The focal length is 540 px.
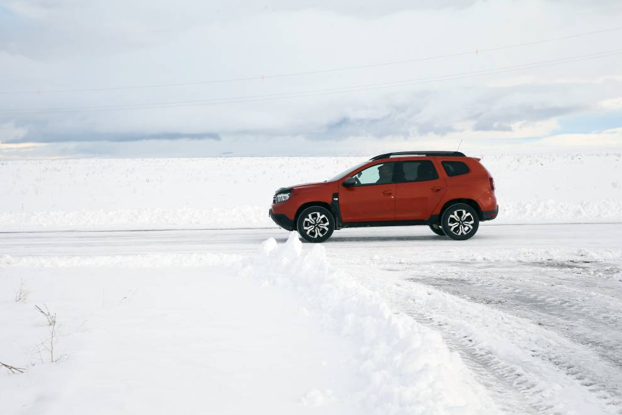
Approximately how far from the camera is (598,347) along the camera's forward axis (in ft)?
14.6

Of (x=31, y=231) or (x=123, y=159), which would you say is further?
(x=123, y=159)

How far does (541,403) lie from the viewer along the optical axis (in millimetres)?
3360

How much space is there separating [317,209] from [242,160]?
46.1 meters

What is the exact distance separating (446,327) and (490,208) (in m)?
7.34

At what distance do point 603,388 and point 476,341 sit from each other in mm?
1137

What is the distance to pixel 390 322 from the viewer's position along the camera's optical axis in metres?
4.30

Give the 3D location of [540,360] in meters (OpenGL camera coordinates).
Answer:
(1.76, -1.18, -4.13)

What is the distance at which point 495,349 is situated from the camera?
441cm

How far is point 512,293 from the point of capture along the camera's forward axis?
6469 mm

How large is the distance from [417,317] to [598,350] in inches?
64.0

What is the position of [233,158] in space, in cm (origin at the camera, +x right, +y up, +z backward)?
(-889, 556, -6103)

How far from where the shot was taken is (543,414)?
322 cm

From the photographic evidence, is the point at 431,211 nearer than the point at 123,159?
Yes

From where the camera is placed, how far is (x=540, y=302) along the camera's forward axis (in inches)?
237

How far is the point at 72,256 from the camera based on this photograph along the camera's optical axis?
971 cm

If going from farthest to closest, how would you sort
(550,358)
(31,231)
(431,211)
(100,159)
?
(100,159) > (31,231) > (431,211) > (550,358)

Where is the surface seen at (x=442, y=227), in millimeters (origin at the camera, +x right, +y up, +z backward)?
(2884, -430, -11752)

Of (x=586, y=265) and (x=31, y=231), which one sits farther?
(x=31, y=231)

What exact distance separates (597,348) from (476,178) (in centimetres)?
773

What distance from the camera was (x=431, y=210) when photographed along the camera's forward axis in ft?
38.4

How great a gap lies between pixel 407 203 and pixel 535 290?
5.16m

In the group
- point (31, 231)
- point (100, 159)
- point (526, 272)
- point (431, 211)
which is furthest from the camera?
point (100, 159)
